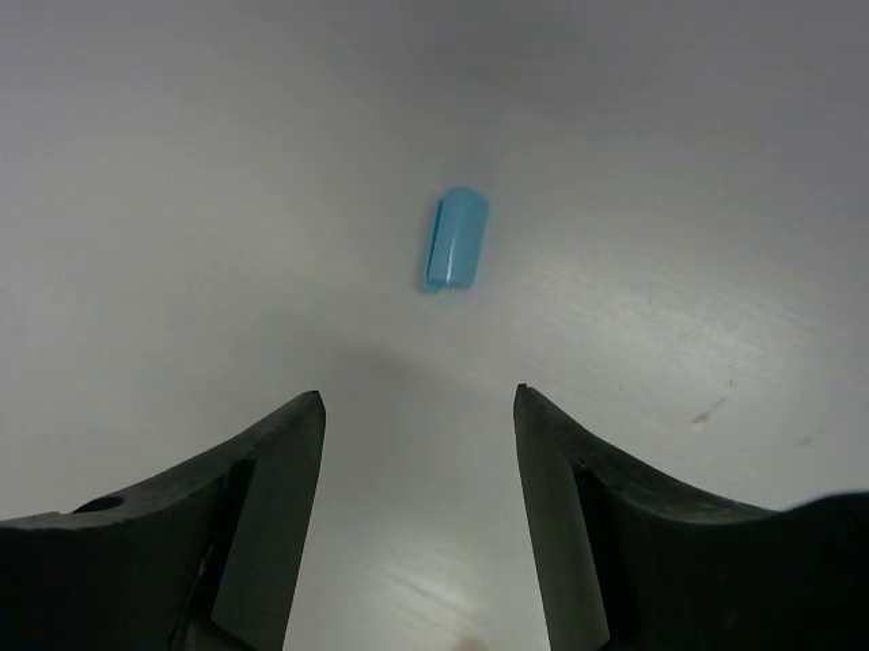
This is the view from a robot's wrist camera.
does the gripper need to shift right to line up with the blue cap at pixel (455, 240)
yes
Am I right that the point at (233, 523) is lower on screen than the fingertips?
yes
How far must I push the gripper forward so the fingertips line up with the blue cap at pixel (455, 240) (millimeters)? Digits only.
88
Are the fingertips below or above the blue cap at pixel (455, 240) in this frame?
below
